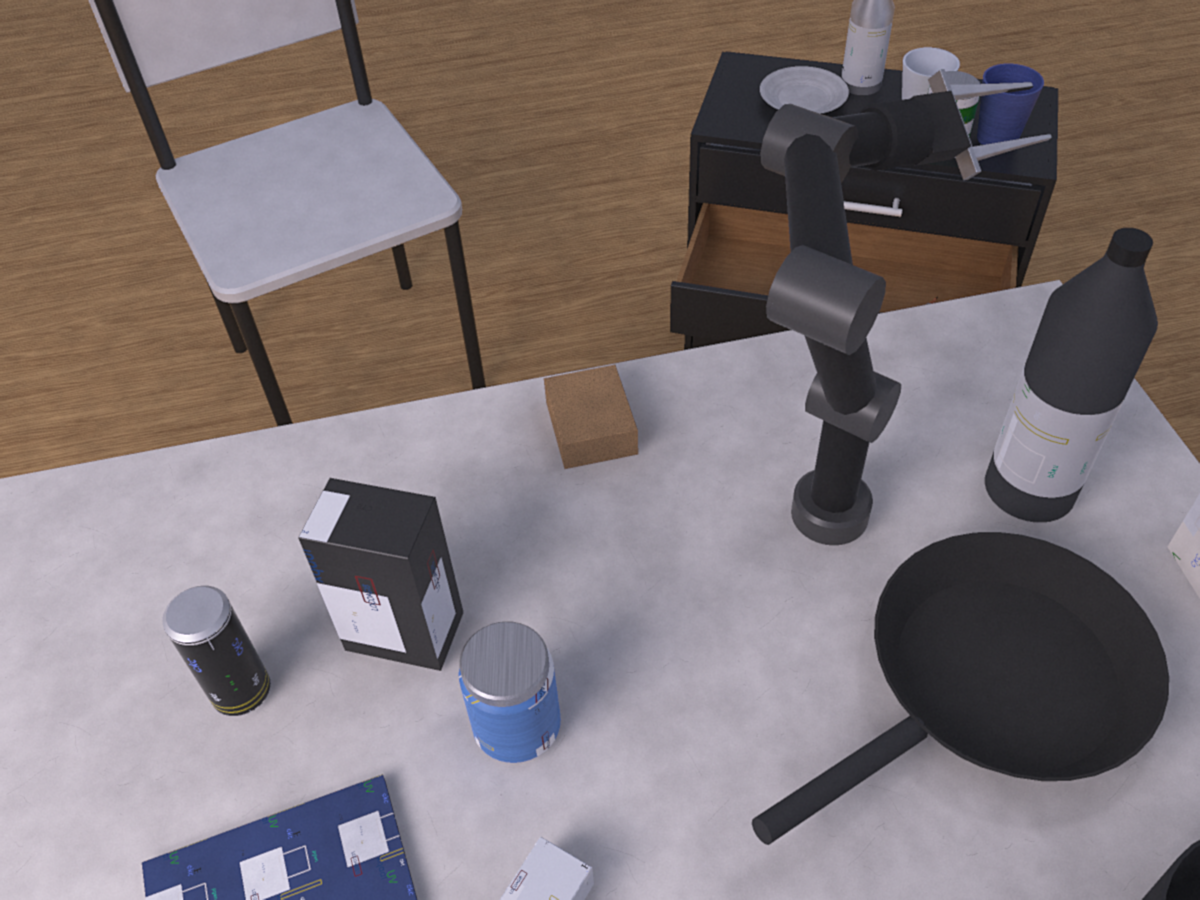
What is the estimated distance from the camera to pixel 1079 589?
0.99 meters

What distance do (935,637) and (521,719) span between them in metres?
0.38

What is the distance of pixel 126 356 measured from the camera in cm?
233.7

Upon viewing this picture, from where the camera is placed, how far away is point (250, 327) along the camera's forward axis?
182.6 centimetres

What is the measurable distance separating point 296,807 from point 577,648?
27.2 cm

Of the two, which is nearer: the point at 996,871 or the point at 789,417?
the point at 996,871

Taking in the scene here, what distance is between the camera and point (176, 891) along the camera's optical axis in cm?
86.1

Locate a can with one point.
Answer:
(217, 650)

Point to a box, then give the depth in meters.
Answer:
(384,572), 0.882 meters

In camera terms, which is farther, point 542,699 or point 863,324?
point 542,699

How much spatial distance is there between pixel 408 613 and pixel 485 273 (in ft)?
5.37

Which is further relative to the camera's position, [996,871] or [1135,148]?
[1135,148]

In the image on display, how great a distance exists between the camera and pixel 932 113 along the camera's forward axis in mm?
989

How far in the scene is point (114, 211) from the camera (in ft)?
8.76

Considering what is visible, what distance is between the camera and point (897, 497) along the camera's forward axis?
1099 millimetres

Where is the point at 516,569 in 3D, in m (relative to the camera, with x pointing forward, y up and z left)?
(1.059, -0.115, 0.080)

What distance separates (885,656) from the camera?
3.104 ft

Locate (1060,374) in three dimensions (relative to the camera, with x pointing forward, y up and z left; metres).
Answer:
(0.935, 0.064, -0.390)

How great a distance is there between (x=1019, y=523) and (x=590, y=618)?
0.43 meters
